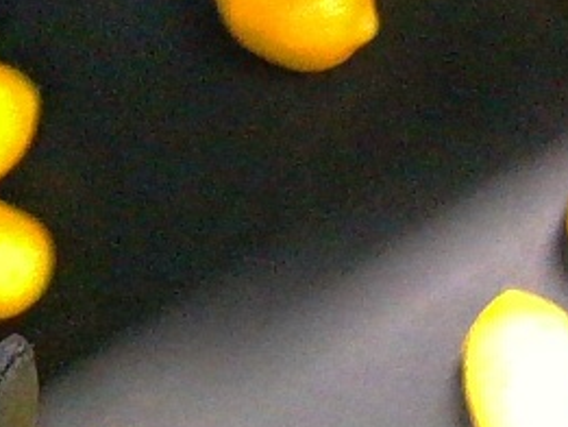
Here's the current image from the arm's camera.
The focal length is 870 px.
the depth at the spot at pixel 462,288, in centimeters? about 41.6 cm
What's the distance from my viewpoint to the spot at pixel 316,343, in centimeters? about 41.2 cm
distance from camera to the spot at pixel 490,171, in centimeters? about 44.3 cm
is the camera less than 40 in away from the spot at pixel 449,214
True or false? true
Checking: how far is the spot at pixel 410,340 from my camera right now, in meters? about 0.407 m
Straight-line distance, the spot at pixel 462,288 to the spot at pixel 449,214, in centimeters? about 4.1 cm
